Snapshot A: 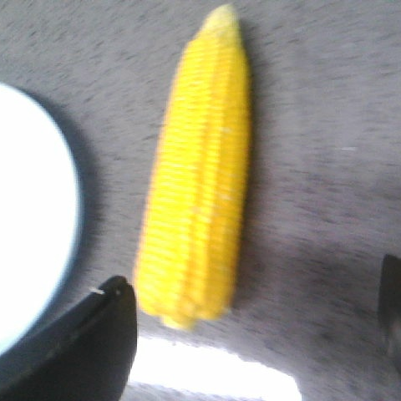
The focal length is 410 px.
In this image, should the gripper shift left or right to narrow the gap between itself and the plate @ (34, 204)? Left
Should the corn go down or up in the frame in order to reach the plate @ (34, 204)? Up
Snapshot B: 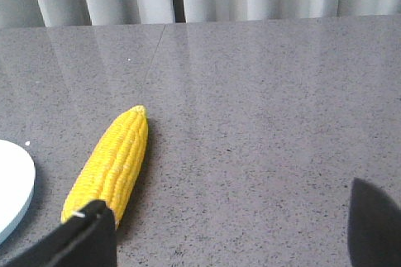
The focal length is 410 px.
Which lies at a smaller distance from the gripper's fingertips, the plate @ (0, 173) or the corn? The corn
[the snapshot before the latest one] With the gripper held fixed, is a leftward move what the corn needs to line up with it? No
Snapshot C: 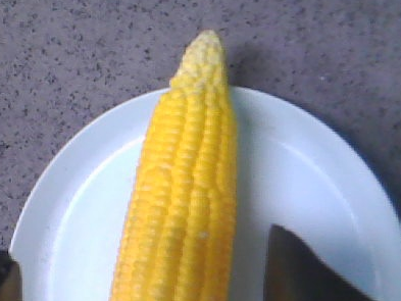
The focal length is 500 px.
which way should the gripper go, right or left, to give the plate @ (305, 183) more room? Left
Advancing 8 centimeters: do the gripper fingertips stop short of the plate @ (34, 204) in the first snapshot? Yes
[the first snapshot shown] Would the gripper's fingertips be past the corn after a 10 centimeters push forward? Yes
